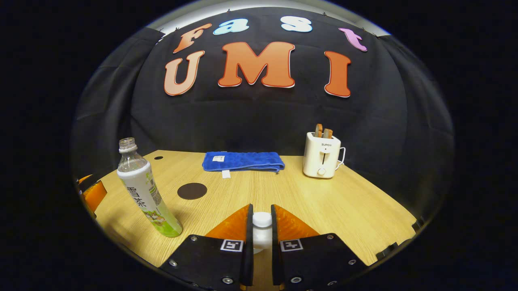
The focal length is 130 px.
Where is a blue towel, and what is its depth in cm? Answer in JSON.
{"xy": [229, 161], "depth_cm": 54.5}
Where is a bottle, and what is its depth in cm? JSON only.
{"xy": [261, 217], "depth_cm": 11.5}
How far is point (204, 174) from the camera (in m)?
0.456
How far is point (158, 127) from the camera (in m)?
0.641
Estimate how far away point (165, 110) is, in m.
0.603
